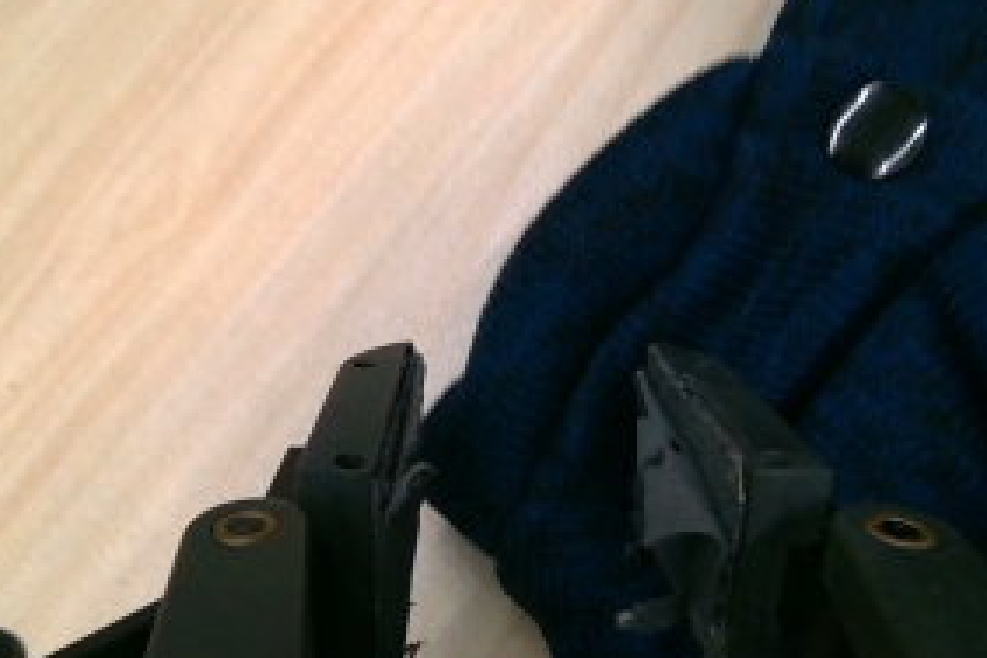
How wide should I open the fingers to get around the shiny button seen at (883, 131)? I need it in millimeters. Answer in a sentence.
The span of the shiny button seen at (883, 131) from edge to edge is 12 mm.
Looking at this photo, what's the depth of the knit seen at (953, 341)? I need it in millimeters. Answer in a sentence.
The knit seen at (953, 341) has a depth from the camera of 94 mm.
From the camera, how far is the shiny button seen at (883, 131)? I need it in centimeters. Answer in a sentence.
From the viewpoint of this photo, the shiny button seen at (883, 131) is 10.0 cm away.
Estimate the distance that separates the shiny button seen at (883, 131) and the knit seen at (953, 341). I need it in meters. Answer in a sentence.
The straight-line distance between the shiny button seen at (883, 131) and the knit seen at (953, 341) is 0.029 m.
